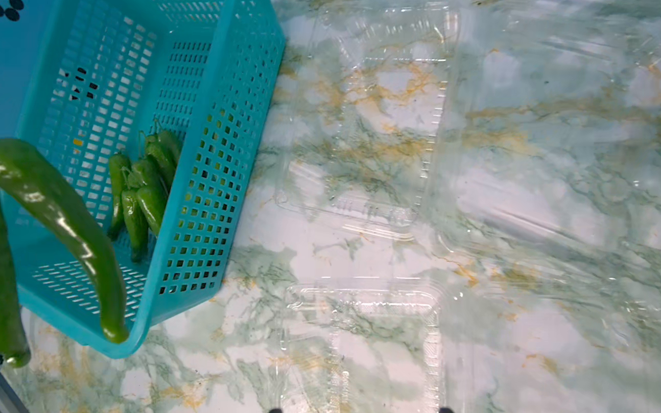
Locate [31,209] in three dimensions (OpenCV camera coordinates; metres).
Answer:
(-0.143, 0.002, 0.172)

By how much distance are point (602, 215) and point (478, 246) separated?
0.085 metres

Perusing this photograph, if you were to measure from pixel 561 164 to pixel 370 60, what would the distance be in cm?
19.1

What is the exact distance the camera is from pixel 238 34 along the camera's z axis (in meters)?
0.311

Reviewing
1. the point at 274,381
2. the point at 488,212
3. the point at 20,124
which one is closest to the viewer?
the point at 488,212

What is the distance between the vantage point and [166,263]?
276mm

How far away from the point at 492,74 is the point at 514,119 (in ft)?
0.139

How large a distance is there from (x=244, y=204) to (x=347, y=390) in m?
0.200

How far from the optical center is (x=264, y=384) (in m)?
0.315

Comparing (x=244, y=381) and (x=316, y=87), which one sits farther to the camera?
(x=316, y=87)

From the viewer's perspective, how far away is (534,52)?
281 mm

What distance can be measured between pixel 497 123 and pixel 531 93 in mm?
33

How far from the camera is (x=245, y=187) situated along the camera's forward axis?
0.363 metres

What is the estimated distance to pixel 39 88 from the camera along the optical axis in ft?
1.330

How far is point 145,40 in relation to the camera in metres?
0.474

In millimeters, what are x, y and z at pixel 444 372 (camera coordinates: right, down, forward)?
(89, 121, 254)

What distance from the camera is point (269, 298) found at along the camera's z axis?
13.08 inches

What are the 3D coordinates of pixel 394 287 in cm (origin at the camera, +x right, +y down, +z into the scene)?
(5.5, 6.4, 28.4)

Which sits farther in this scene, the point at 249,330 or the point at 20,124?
the point at 20,124

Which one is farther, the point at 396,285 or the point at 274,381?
the point at 274,381

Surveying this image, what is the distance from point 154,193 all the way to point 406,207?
0.885 feet

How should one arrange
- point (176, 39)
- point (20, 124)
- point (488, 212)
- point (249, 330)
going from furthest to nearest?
1. point (176, 39)
2. point (20, 124)
3. point (249, 330)
4. point (488, 212)

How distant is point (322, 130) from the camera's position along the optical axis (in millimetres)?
348
